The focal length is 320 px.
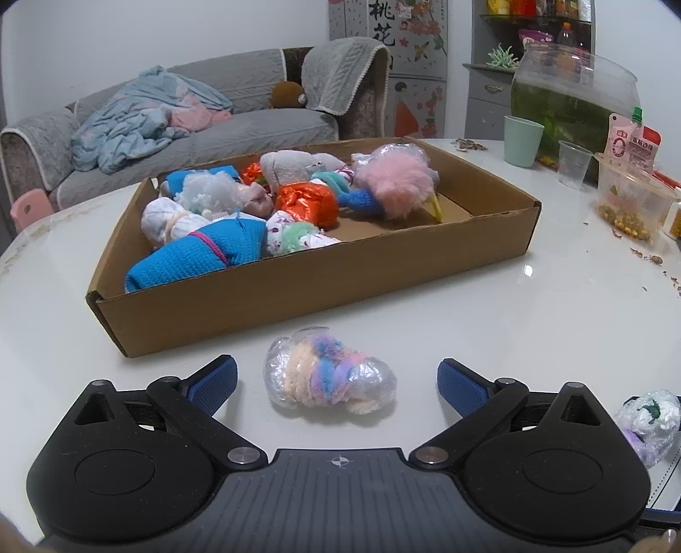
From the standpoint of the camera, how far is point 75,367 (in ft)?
0.498

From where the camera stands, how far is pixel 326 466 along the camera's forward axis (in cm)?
5.4

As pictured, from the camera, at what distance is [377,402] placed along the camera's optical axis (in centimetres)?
13.2

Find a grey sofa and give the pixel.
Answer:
(238, 132)

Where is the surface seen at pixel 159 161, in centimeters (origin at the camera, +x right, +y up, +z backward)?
(-64.6, 45.4, -94.2)

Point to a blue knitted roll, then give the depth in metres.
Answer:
[200, 255], 0.164 metres

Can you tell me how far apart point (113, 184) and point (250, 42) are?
1.083 m

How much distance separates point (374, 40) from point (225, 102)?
791 millimetres

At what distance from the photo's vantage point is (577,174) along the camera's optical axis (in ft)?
1.267

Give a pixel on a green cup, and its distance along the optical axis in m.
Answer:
(522, 140), 0.433 m

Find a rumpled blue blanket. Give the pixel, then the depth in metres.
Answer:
(144, 115), 0.954 metres

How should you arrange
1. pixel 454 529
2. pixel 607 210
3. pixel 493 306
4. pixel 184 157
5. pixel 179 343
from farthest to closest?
1. pixel 184 157
2. pixel 607 210
3. pixel 493 306
4. pixel 179 343
5. pixel 454 529

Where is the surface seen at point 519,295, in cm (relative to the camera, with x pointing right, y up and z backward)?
(12.6, -0.5, -20.0)

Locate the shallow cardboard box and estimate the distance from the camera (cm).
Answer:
(298, 293), 17.4 cm

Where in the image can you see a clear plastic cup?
(575,163)

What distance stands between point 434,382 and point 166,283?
144mm

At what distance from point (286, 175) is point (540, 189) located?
35.8cm

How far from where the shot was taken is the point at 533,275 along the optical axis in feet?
0.716

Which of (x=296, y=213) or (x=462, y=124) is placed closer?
(x=296, y=213)

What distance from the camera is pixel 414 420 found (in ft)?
0.443

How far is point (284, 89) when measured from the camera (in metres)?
1.336

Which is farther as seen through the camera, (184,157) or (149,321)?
(184,157)

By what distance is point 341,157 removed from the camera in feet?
1.190
